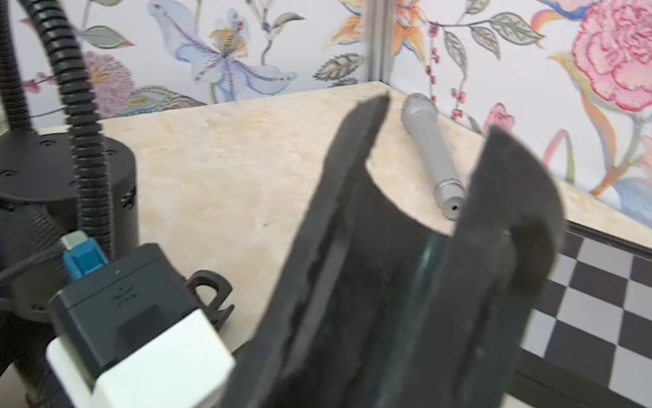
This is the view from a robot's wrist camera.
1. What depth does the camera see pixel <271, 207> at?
It's about 464 millimetres away.
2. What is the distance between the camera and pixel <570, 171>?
Maybe 540 millimetres.
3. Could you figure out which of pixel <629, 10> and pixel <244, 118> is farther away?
That would be pixel <244, 118>.
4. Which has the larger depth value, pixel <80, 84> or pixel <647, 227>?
Pixel <647, 227> is more distant.
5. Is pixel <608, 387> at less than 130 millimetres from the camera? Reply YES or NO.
NO
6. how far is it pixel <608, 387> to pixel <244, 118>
Straight line: 499 millimetres.
